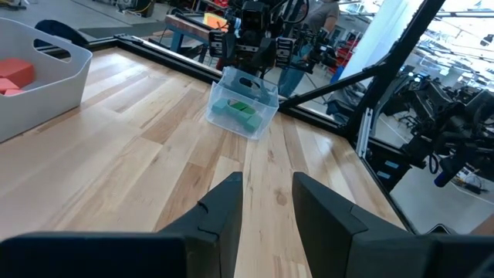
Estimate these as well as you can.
Estimate how far from the lens the orange block at x=16, y=69 is. Report lengths in m. Number only.
0.348

How far sideways must you move the gripper to be aligned with the orange block at x=16, y=69 in m? Number only. Count right as positive.
-0.338

